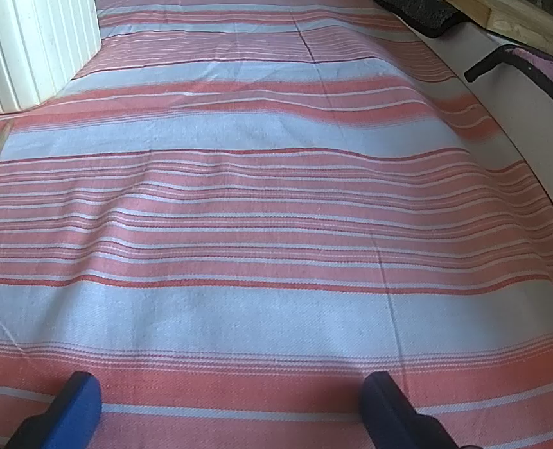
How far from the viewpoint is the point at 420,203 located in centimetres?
17.5

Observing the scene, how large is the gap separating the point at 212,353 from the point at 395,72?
22.8 centimetres

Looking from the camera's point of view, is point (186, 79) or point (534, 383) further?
point (186, 79)

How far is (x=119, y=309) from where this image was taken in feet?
0.42

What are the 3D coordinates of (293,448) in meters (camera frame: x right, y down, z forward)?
(0.006, 0.064, 0.100)

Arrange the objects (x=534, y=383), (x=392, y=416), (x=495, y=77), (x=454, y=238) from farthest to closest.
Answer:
1. (x=495, y=77)
2. (x=454, y=238)
3. (x=534, y=383)
4. (x=392, y=416)

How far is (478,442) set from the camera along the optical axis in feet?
0.33

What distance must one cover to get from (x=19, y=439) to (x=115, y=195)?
0.12m

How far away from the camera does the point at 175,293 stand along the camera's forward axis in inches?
5.26

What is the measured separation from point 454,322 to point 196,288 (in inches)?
3.76

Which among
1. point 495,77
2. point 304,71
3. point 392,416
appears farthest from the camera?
point 304,71

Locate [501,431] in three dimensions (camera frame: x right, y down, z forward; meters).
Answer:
(0.078, 0.066, 0.103)

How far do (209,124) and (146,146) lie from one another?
0.04 m

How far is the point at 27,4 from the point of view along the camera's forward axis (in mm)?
181

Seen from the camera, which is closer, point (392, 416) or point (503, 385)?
point (392, 416)

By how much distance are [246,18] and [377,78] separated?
6.87 inches

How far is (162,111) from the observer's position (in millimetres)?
216

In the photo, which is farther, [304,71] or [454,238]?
[304,71]

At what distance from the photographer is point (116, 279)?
0.444 ft

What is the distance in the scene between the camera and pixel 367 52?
28.2 centimetres

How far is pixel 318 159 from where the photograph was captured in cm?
19.2

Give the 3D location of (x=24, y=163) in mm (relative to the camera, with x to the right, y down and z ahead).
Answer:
(-134, -37, 180)

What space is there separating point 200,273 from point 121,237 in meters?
0.04
